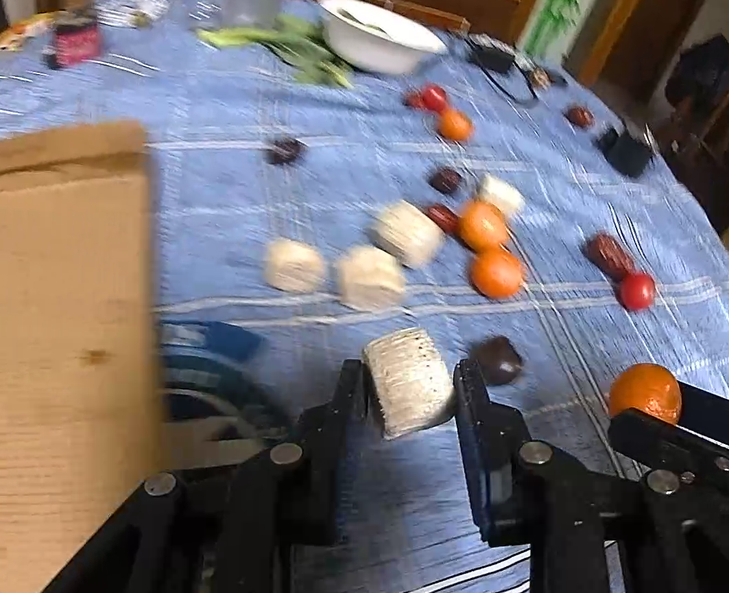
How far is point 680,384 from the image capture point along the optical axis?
140 mm

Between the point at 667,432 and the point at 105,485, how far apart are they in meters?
0.21

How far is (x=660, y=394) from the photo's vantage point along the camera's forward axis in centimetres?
12.8

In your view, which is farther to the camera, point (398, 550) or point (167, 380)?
point (167, 380)

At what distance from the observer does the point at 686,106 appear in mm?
2254

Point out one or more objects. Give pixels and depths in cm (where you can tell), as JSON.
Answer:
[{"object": "blue tablecloth", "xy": [618, 349], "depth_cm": 25.2}, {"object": "pale ribbed cylinder", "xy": [409, 389], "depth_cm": 11.0}, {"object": "cardboard box", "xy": [7, 349]}]

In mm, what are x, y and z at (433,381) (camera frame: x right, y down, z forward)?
(18, 23, 111)

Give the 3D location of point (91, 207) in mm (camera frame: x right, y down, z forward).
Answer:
(-171, -50, 218)

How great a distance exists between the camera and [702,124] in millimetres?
2176

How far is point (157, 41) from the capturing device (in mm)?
371

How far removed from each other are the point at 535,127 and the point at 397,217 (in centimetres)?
31.6

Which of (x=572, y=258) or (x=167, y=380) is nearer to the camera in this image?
(x=167, y=380)

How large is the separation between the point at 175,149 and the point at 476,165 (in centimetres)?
24.9

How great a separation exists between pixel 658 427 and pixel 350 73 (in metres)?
0.42

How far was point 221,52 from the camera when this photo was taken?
380 millimetres

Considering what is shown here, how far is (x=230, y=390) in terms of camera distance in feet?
0.60

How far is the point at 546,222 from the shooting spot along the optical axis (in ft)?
1.05

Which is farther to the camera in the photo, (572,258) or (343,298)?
(572,258)
